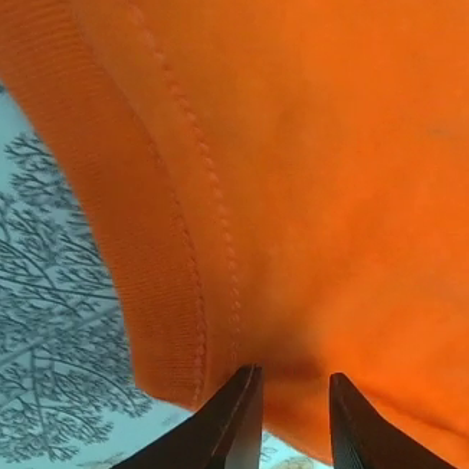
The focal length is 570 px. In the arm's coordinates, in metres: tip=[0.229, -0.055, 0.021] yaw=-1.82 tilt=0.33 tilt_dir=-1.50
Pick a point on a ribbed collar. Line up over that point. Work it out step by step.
Ribbed collar: at (157, 265)
Spot straight below the gripper: (285, 366)
Gap right in the picture ≈ -0.027 m
Gap up in the picture ≈ 0.040 m
Picture right, in the arm's axes = (cos(yaw), sin(yaw)) = (cos(-1.82), sin(-1.82)) = (-0.247, -0.969)
Picture up, in the arm's axes = (-sin(yaw), cos(yaw)) = (0.969, -0.247)
Move = gap right * picture right + gap up * picture up = -0.027 * (-0.247, -0.969) + 0.040 * (0.969, -0.247) = (0.045, 0.016) m
Goal = tip + move = (0.229, -0.055) + (0.045, 0.016) = (0.274, -0.039) m
Distance to move = sqrt(0.045^2 + 0.016^2) = 0.048 m
Lined up already (within 0.02 m)? 0.048 >= 0.02, so no
